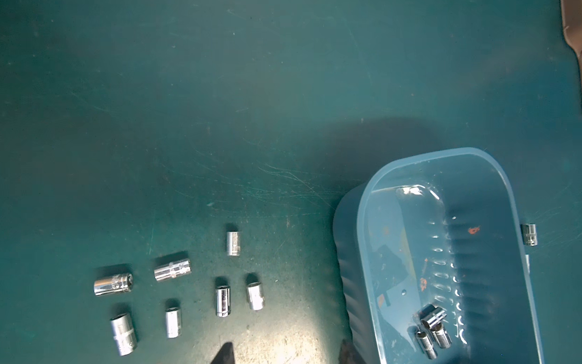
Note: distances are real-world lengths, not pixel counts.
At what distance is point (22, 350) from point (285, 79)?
0.28 m

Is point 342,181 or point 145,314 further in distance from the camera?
point 342,181

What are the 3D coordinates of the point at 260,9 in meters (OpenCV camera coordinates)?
(-0.029, -0.150, 0.233)

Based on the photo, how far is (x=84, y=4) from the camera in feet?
0.62

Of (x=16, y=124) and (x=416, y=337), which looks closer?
(x=16, y=124)

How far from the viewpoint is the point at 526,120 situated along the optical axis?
12.81 inches

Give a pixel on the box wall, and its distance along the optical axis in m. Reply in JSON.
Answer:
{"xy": [350, 274], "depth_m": 0.194}

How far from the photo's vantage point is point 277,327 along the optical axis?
20.1cm

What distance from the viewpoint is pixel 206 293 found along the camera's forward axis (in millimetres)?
188

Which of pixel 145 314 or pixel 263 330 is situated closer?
pixel 145 314

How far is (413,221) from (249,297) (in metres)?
0.18

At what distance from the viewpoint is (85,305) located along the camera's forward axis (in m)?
0.17

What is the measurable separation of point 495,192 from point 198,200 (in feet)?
0.86

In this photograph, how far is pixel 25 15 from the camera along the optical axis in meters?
0.18

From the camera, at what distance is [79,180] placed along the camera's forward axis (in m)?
0.17

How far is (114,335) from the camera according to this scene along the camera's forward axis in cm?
16.0

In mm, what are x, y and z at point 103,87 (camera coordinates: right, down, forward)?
(-145, -68, 186)
